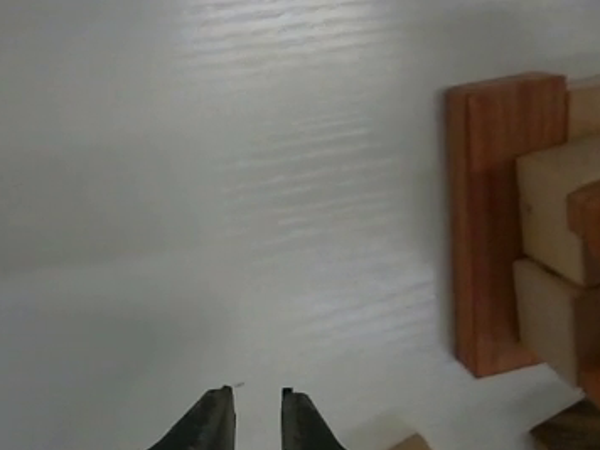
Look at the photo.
<question>If the robot must leave behind whichever item appears nearer the bottom of the photo, which of the reddish-brown block @ (504, 118) or the tan cube @ (572, 324) does it take? Answer in JSON.</question>
<answer>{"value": "the reddish-brown block"}</answer>
<question>If this picture were projected onto a screen, which side would the tan cube @ (572, 324) be on for the audience in front: left or right? Answer in JSON.</question>
<answer>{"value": "right"}</answer>
